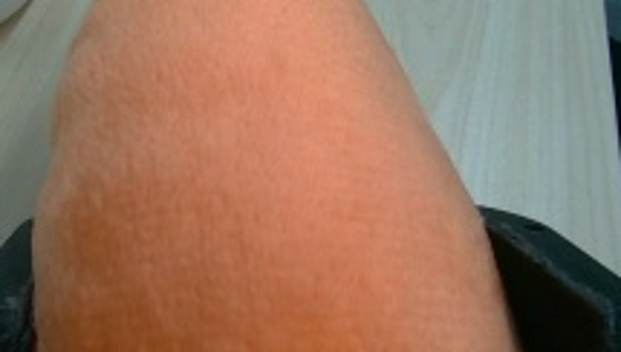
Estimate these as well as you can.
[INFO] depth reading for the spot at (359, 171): 72 mm
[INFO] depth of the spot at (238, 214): 65 mm
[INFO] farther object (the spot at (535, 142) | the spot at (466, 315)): the spot at (535, 142)
